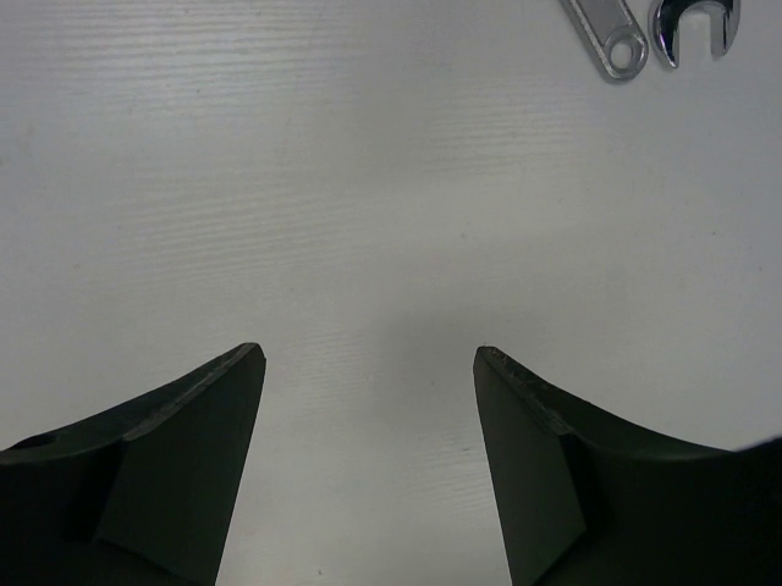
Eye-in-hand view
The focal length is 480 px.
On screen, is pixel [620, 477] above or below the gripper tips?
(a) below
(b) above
(a)
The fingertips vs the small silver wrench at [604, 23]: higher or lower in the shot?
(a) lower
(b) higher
(a)
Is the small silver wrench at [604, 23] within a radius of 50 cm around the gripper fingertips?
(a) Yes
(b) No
(a)
